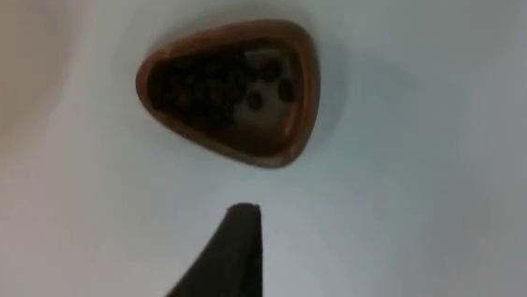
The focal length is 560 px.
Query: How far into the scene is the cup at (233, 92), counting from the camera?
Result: 308 mm.
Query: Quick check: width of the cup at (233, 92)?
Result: 96 mm.
